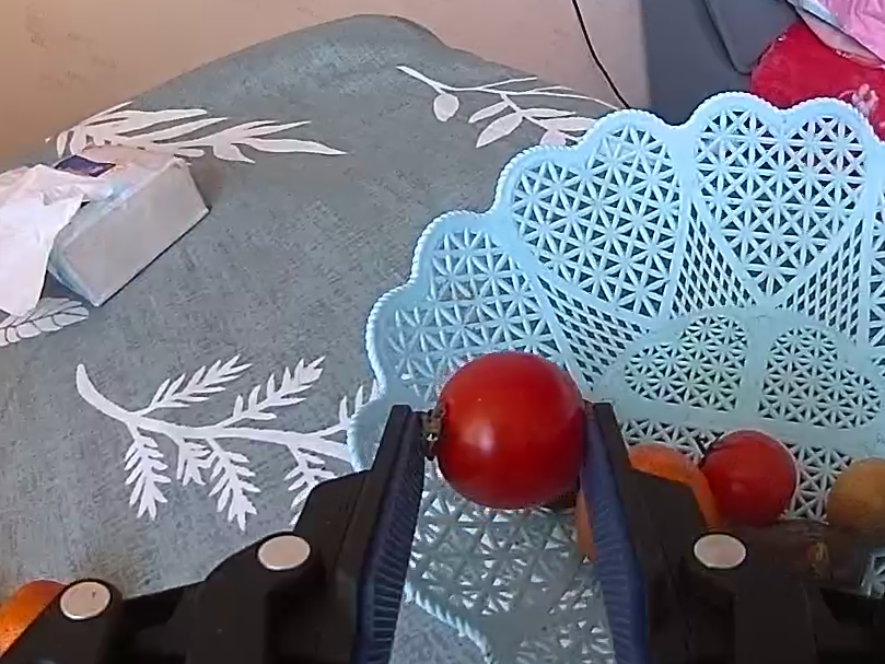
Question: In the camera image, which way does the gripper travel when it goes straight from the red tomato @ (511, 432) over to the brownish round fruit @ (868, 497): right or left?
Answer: right

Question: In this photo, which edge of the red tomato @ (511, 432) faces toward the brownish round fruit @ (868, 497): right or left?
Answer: right

